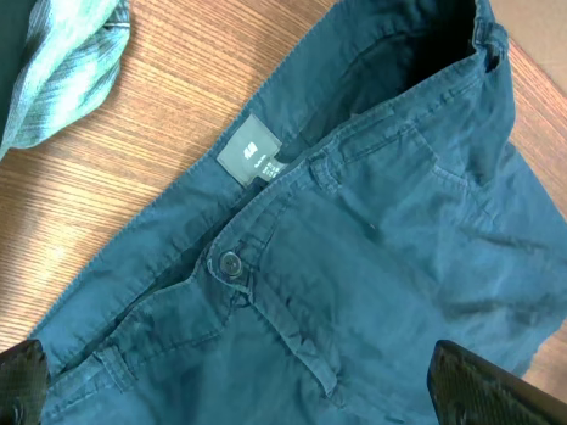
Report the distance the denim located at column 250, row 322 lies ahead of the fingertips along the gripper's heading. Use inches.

5.0 inches

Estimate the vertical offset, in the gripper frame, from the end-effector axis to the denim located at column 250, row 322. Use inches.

down by 3.8 inches

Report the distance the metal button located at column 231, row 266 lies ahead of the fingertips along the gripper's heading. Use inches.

5.3 inches

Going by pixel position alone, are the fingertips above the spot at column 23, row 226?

no

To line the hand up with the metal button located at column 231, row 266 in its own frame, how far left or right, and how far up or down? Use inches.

left by 0.2 inches; down by 2.3 inches

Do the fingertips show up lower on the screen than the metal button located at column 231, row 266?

yes

